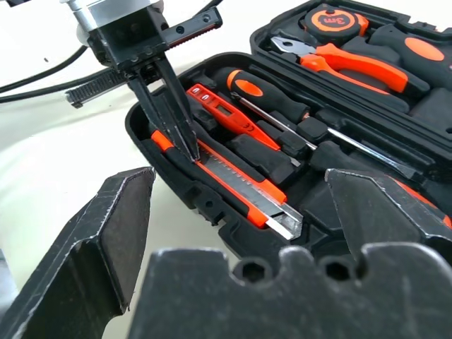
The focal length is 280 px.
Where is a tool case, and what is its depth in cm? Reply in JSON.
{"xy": [405, 127], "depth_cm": 19.9}
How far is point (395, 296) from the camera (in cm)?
4.4
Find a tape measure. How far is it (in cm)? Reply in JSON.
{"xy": [333, 25], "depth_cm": 28.8}
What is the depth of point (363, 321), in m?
0.041
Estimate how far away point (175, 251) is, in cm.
5.2
